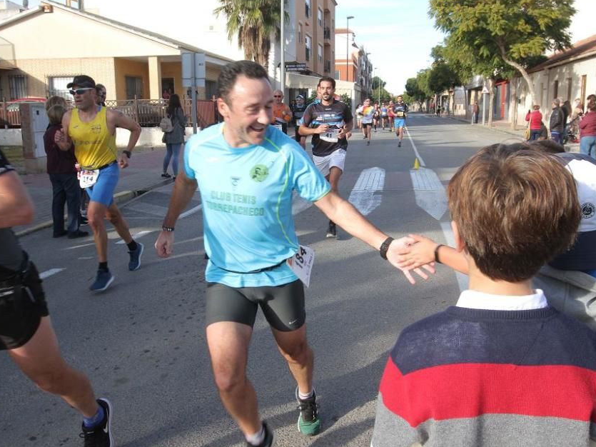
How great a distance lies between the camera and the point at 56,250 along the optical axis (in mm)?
7334

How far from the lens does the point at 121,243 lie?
7542mm

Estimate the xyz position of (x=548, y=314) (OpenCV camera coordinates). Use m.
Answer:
(0.61, 0.22, 1.40)

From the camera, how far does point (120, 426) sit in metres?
3.22

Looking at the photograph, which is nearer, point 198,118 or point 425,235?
point 425,235

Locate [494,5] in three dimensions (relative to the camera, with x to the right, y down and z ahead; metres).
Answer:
(9.96, -11.07, 28.88)

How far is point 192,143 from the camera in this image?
288cm

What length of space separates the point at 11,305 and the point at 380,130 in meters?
35.4

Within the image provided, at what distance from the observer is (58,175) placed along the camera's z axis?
8079mm

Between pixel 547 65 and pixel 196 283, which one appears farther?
pixel 547 65

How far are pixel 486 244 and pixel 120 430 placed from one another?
253 centimetres

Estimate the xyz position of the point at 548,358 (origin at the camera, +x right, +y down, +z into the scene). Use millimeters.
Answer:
(588, 316, 1340)

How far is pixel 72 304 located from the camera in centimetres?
525

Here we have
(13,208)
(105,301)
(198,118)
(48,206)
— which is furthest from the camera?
(198,118)

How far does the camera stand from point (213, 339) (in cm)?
249

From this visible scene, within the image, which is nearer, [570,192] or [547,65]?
[570,192]

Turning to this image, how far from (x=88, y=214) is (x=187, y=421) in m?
2.82

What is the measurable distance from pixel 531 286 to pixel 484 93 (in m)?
48.3

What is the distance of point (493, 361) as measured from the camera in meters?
1.33

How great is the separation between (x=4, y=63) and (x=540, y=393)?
3091 centimetres

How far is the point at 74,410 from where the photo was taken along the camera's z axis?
3449 mm

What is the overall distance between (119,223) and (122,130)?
1904cm

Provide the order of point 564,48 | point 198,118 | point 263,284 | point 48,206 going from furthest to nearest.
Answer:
point 564,48, point 198,118, point 48,206, point 263,284
